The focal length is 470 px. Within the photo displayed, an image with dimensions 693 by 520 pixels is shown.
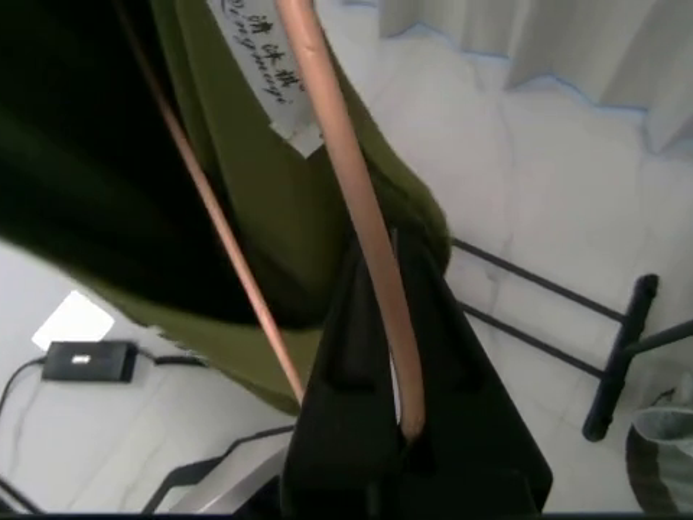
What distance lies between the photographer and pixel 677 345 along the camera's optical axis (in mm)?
1045

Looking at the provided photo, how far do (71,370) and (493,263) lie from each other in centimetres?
105.4

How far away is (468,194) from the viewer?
1.23m

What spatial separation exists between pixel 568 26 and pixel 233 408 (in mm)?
1236

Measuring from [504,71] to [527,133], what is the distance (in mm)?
188

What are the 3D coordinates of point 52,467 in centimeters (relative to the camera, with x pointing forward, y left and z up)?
(106.7, 67.9, -47.9)

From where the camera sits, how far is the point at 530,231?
1180 mm

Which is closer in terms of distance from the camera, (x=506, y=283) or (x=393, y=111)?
(x=506, y=283)

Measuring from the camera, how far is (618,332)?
106.3 centimetres

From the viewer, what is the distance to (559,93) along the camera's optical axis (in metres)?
1.32

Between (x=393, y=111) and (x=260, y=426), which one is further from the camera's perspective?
(x=393, y=111)

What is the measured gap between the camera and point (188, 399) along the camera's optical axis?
1.10 m

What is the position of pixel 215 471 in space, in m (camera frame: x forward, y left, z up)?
(0.806, 0.227, -0.366)

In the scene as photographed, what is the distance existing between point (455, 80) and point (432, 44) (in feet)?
0.51

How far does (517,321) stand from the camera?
3.611 ft

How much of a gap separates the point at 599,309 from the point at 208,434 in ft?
3.11

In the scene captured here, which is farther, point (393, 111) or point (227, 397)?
point (393, 111)

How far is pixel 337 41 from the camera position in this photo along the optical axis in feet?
4.76

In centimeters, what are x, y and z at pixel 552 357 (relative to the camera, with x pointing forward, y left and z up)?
(106.4, -46.7, -22.1)

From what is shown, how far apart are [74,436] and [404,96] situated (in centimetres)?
123.8

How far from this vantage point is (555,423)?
1015 millimetres
